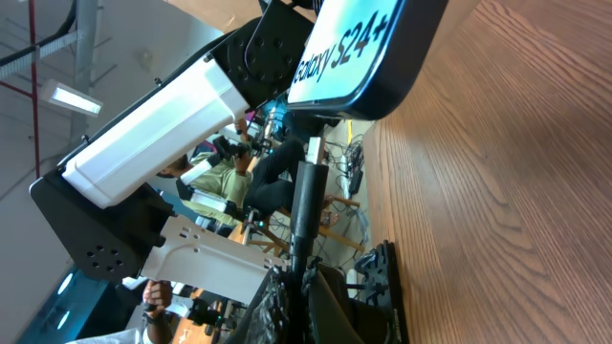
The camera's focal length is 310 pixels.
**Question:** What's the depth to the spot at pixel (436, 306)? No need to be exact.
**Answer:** About 409 mm from the camera.

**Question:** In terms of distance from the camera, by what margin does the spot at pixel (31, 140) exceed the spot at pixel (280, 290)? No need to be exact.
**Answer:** by 3412 mm

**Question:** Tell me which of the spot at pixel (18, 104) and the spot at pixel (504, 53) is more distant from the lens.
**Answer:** My answer is the spot at pixel (18, 104).

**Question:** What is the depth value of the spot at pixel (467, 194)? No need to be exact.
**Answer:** About 447 mm from the camera.

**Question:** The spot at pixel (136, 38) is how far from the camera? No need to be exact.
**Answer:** Approximately 3454 mm.

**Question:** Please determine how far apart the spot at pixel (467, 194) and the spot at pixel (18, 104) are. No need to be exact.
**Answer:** About 4280 mm.

